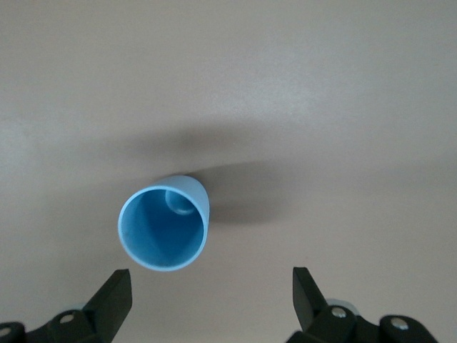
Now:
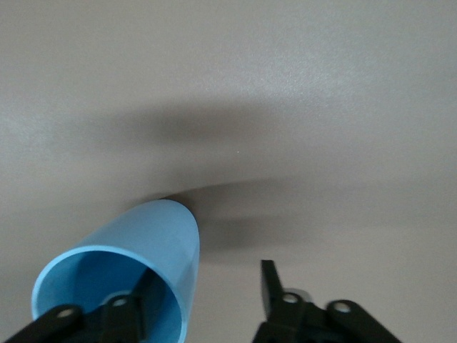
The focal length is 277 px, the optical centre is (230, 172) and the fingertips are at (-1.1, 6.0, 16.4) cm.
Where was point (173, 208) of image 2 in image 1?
[191, 179]
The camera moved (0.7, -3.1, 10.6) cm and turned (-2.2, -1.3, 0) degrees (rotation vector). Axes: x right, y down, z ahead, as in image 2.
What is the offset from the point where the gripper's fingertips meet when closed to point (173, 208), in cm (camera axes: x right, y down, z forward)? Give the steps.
In image 1: (191, 179)
Lens distortion: small
With the camera's turn undone = (191, 179) rotated by (2.2, 1.3, 0) degrees = (197, 168)
Shift in y = 168 - 208 = -40 px
Pixels from centre = 168 - 172 = -4 px
Depth = (focal length * move down - pixels from centre * move ahead) / shift = (277 * (-3.1) - (-4) * 10.6) / (-40) = (-858.7 - (-42.4)) / (-40) = -816.3 / (-40) = 20.4 cm
Right of the camera = (x - centre x) * depth / focal length = (173 - 230) * 20.4 / 277 = -4.2 cm
Down from the camera = (y - centre y) * depth / focal length = (208 - 172) * 20.4 / 277 = 2.7 cm
From the fingertips = (right, down, depth) - fingertips = (-4.2, 2.7, 20.4) - (-1.1, 6.0, 16.4) = (-3.1, -3.3, 4.0) cm
Would the fingertips close on that exact spot? no
